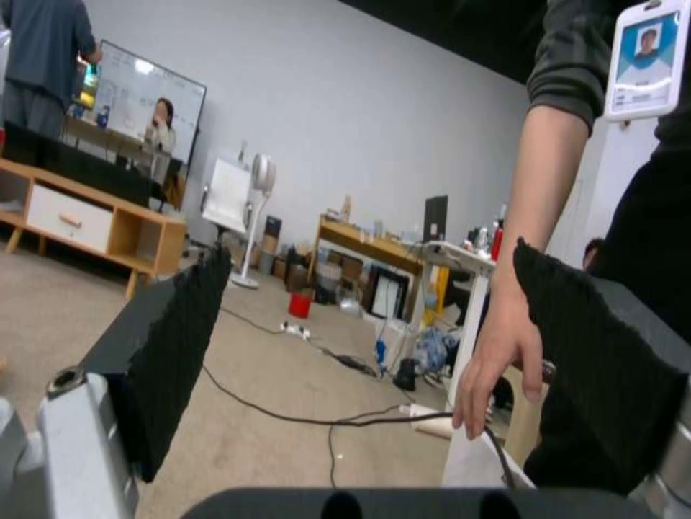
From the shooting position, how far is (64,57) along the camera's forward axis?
254.6 centimetres

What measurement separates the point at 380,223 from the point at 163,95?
3.18m

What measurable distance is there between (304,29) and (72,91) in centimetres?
325.3

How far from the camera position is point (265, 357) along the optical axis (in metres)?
1.95

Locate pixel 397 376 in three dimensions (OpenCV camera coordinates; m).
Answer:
(0.329, 0.583, 2.318)

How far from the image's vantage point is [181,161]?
14.737ft

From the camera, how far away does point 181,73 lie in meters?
4.91

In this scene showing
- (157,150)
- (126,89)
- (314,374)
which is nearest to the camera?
(314,374)

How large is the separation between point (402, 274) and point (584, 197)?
6.915 feet

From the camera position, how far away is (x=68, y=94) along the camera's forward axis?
8.498 ft

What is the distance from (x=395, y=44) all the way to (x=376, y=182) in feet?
5.21

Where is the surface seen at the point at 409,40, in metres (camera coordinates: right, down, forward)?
(0.921, -2.466, 5.263)

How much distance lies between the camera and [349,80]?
515.1 cm

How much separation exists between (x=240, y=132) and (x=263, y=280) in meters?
1.82

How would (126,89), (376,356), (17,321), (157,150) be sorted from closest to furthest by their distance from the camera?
1. (17,321)
2. (376,356)
3. (157,150)
4. (126,89)

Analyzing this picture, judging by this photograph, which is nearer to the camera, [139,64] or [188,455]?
[188,455]

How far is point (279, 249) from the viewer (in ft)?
16.33

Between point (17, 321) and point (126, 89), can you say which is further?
point (126, 89)

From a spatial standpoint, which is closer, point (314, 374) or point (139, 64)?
point (314, 374)

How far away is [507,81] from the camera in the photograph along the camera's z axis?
543.9 cm

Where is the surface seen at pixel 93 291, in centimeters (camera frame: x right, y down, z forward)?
(-139.5, 13.5, 190.1)

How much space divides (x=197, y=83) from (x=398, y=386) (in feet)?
14.04

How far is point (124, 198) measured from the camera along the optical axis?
2250mm
